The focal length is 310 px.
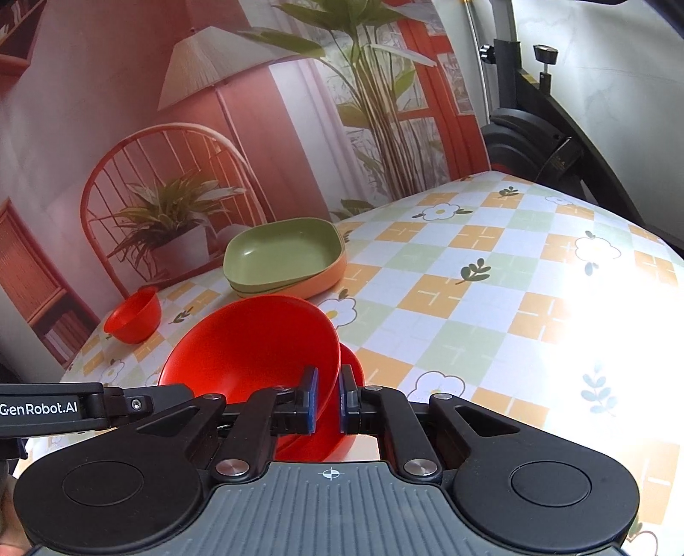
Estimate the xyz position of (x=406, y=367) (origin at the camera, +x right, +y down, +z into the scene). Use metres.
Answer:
(0.063, 0.055, 0.245)

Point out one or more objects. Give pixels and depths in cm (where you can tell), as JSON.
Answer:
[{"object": "black exercise bike", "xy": [539, 141], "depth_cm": 52.7}, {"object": "large red bowl", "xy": [257, 347], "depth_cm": 19.9}, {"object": "small red bowl", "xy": [133, 317]}, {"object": "checked floral cloth", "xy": [492, 300], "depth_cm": 26.3}]

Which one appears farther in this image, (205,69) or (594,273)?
(205,69)

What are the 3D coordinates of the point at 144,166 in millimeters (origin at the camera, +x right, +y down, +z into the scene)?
(-373, -269, 535)

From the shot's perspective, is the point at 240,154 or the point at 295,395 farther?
the point at 240,154

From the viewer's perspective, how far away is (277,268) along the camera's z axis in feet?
1.36

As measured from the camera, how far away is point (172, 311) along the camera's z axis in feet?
1.65

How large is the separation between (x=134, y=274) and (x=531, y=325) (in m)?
0.77

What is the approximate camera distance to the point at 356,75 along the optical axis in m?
0.52

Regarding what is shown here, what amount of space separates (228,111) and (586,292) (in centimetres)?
63.1

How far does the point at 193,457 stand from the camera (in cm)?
6.4

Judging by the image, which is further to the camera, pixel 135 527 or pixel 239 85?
pixel 239 85

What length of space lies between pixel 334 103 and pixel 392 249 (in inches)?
14.61

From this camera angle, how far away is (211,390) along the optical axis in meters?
0.19

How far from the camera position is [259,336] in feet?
0.65

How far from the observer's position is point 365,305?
1.074 ft

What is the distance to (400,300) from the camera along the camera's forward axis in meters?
0.31

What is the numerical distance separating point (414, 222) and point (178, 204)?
1.580ft
